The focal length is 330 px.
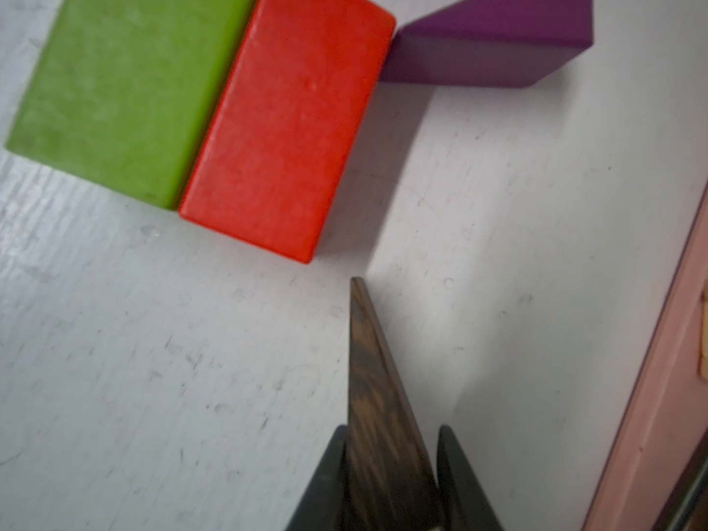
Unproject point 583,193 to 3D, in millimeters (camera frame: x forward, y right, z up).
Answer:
(120, 92, 27)

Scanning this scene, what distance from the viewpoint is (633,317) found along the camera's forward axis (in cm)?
12.9

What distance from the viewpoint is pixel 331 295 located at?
0.358ft

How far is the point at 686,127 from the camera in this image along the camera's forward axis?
126 millimetres

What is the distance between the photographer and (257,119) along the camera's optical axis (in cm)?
7.4

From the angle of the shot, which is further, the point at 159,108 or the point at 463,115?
the point at 463,115

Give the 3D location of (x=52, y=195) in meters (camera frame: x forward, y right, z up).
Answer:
(0.096, -0.078, 0.017)

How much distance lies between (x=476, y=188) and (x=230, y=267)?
0.085m

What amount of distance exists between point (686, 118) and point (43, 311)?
0.785ft

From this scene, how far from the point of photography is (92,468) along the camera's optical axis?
10.4cm

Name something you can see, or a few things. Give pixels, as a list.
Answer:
- dark brown wedge (373, 381)

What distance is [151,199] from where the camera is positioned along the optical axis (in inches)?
2.85

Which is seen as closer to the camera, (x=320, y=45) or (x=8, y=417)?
(x=320, y=45)

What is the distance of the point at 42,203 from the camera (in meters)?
0.096

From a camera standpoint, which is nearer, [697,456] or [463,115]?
[463,115]

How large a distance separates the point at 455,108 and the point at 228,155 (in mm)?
77

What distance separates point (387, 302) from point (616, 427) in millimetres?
119

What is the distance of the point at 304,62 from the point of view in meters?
0.074
